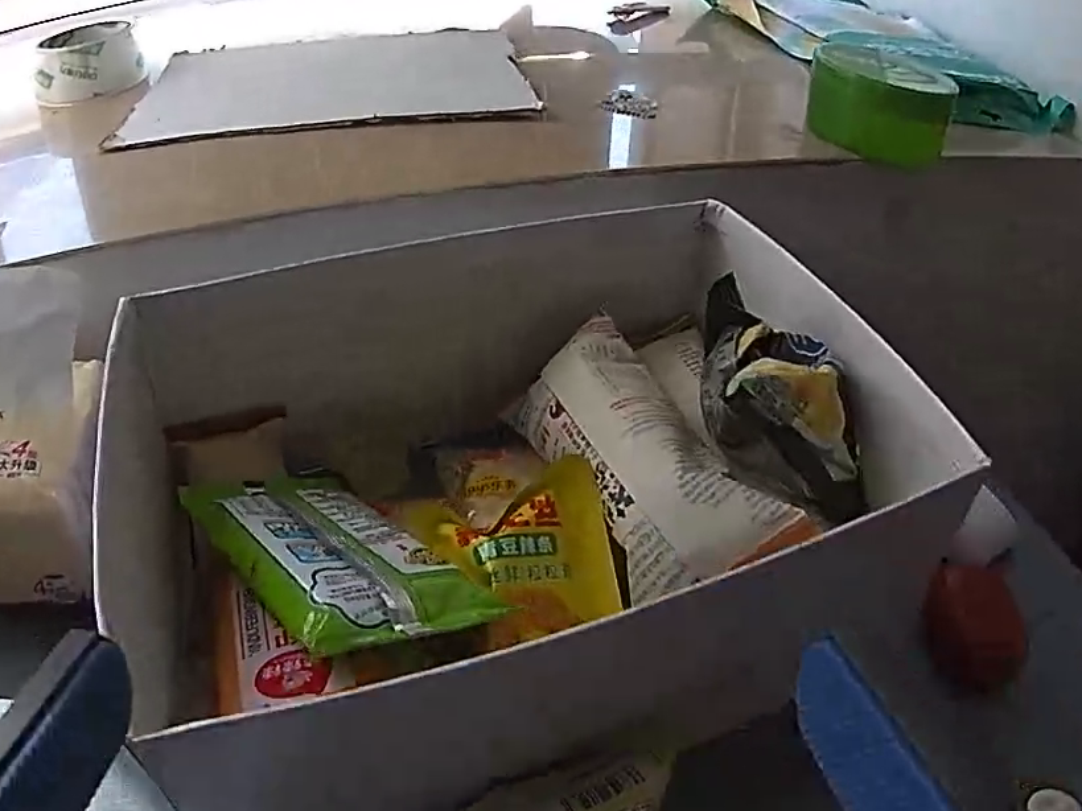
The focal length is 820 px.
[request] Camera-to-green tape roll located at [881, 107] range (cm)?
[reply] 42.9 cm
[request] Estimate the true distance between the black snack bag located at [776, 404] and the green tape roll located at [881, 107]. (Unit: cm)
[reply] 27.5 cm
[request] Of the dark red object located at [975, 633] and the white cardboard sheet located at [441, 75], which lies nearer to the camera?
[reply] the dark red object
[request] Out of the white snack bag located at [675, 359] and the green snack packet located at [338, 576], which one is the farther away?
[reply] the white snack bag
